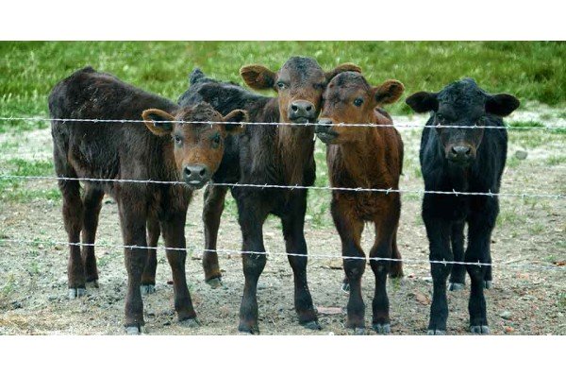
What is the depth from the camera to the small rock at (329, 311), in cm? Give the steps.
Edge pixels: (316, 310), (343, 311)
Physical span parallel to the image plane ≈ 21.1 cm
Span in the image = √((343 − 316)² + (311 − 310)²) = 27 px
Focal length ≈ 1010 px
Distance from the camera = focal length × physical span / span in the image = 1010 × 21.1 / 27 = 789.3 cm
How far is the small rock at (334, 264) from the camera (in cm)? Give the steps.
Edge pixels: (327, 265), (342, 265)
Physical span parallel to the image plane ≈ 15.0 cm
Span in the image = 342 − 327 = 15 px
Distance from the camera = focal length × physical span / span in the image = 1010 × 15.0 / 15 = 1010.0 cm
